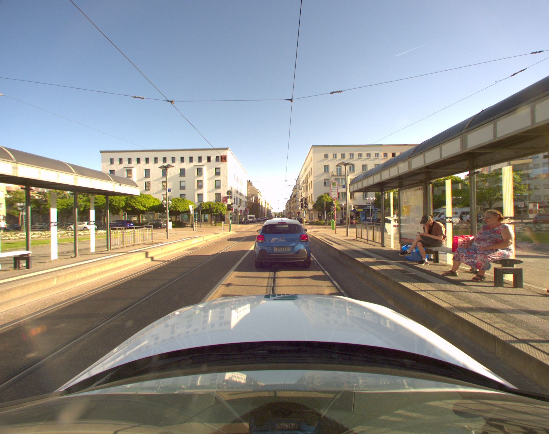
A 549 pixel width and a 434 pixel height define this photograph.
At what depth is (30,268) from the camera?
17.7ft

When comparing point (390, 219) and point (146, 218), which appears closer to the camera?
point (390, 219)

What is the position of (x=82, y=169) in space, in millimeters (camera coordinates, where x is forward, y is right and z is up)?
(6188, -5893, 1363)

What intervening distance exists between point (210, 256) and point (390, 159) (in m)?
7.13

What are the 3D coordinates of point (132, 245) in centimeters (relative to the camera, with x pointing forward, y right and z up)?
(1032, -735, -147)

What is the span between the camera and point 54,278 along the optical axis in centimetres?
454

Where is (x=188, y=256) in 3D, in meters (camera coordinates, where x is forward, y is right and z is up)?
(8.37, -3.66, -1.64)

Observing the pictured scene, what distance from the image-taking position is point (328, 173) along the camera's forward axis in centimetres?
4821

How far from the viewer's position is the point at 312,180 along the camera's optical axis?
49.4 meters

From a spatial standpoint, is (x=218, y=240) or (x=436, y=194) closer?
(x=218, y=240)

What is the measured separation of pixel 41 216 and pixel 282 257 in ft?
304

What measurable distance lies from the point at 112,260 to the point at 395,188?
9.59m

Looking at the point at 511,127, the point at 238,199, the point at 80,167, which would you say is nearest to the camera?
the point at 511,127

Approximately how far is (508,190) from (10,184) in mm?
11455

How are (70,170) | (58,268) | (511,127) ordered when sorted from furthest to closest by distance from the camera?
(70,170) → (58,268) → (511,127)

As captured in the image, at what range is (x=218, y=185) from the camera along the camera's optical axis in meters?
48.7

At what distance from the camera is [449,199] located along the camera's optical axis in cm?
512

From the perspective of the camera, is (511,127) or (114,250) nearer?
(511,127)

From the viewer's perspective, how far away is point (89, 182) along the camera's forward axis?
20.3ft

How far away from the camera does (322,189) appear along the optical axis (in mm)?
48206

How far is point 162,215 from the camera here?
4088cm

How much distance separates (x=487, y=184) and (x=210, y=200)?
75997mm

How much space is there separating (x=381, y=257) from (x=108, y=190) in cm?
900
